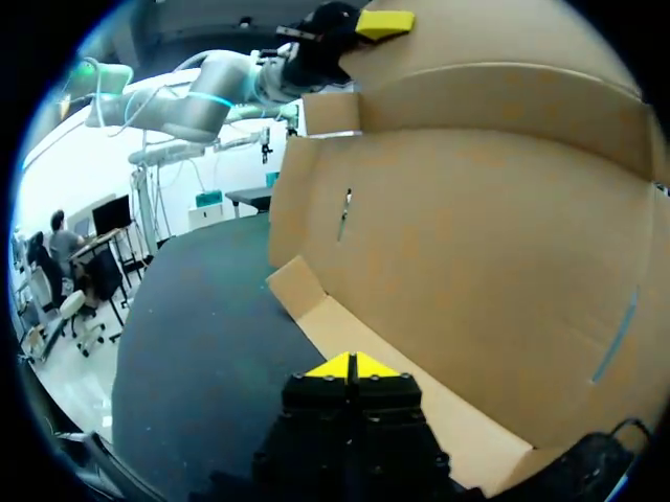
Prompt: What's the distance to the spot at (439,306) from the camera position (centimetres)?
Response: Approximately 11.5 centimetres

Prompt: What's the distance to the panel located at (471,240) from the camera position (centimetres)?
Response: Approximately 9.7 centimetres

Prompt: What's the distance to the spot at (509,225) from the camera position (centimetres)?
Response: Approximately 8.0 centimetres

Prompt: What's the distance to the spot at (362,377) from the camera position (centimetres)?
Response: Approximately 8.9 centimetres

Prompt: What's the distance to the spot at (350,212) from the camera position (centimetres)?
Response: Approximately 16.8 centimetres

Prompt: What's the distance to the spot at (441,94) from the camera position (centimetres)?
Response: Approximately 8.4 centimetres

